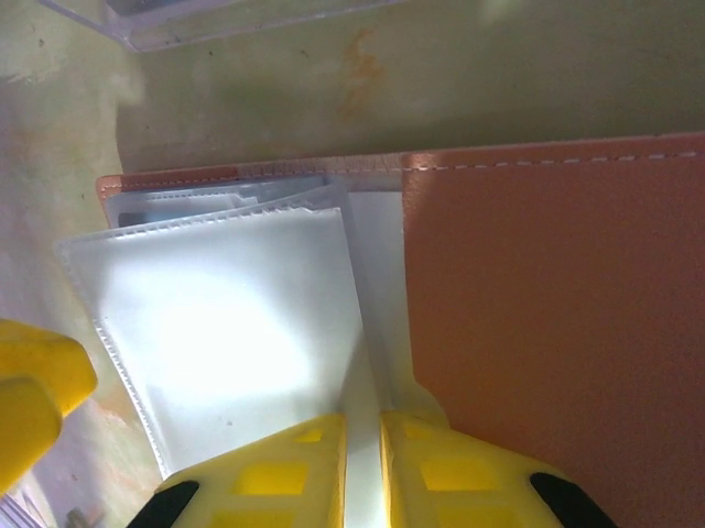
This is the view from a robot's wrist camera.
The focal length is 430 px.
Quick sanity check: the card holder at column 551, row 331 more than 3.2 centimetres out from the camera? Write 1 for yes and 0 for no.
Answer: 1
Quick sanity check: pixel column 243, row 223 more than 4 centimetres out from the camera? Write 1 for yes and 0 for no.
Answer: 1
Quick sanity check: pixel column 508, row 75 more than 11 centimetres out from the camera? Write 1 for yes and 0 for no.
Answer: 0
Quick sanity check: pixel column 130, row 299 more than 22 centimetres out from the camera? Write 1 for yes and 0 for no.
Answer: 0
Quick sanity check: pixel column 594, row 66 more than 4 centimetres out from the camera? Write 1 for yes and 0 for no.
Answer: 1
